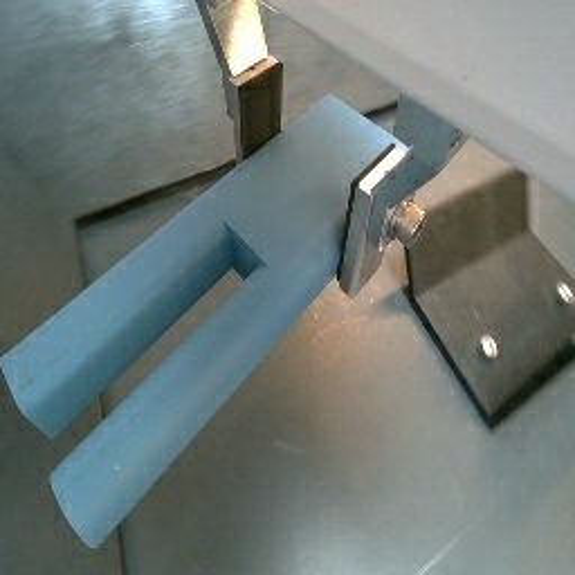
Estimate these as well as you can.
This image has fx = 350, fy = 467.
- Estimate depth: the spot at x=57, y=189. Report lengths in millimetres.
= 254
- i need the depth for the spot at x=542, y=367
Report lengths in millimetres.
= 224
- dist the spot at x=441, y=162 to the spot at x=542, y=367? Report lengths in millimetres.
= 183
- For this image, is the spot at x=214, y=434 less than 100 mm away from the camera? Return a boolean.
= False
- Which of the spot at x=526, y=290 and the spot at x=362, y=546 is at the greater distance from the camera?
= spot at x=526, y=290
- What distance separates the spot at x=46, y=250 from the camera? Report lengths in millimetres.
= 226
